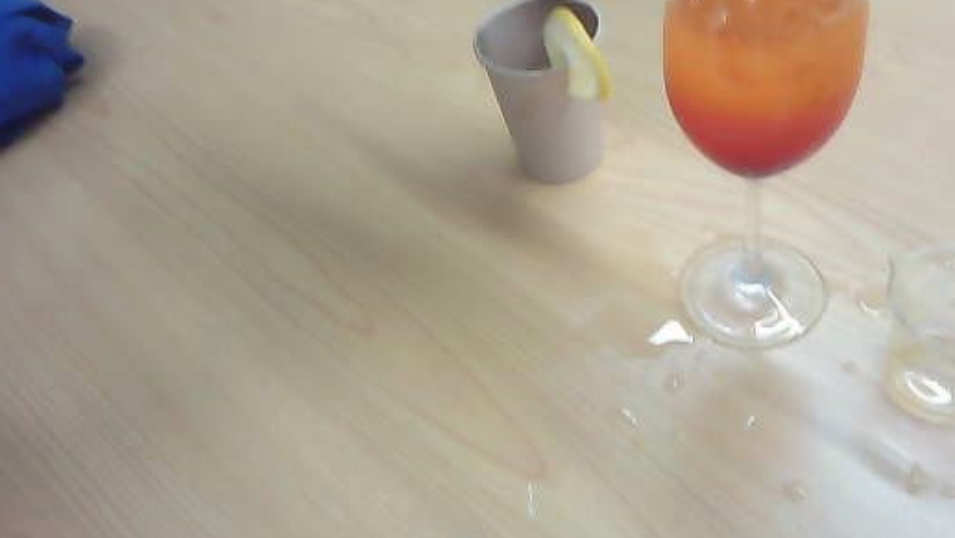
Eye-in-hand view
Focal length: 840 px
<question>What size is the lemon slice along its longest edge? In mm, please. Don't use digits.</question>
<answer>fifty-two millimetres</answer>
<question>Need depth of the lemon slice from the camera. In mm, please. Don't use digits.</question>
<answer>four hundred forty-four millimetres</answer>
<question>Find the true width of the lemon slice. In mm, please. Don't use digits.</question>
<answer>twenty-five millimetres</answer>
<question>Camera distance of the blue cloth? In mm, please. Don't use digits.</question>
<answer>six hundred twenty-seven millimetres</answer>
